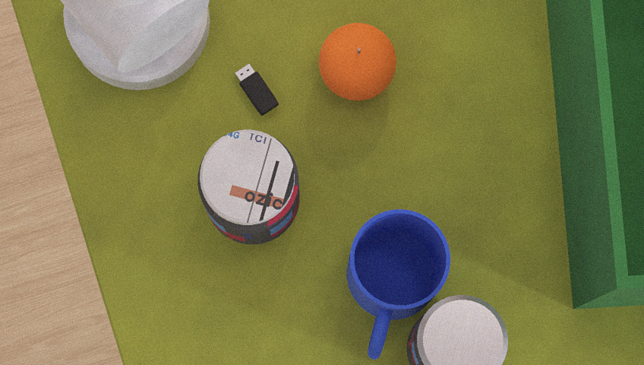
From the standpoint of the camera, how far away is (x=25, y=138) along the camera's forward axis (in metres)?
1.832

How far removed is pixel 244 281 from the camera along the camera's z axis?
1166mm

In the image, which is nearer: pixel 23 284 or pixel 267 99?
pixel 267 99

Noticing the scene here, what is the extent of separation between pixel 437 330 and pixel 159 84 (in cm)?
31.9

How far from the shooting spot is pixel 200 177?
1070mm

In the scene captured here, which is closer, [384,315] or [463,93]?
[384,315]

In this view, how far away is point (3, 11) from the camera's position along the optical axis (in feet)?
6.103

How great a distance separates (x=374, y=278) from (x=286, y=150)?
5.94 inches

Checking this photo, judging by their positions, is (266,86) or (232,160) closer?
(232,160)

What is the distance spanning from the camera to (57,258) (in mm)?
1807

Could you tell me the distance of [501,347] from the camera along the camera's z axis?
1037 mm

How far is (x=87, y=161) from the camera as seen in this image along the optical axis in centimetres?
118.1

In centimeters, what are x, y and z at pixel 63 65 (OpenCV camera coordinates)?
(-21.5, -9.7, 119.5)

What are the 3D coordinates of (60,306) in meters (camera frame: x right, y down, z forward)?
(-0.326, 0.154, 1.797)

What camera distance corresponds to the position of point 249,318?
1161mm

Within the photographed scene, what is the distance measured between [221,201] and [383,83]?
17.8 cm

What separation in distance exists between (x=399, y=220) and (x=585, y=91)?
172 millimetres
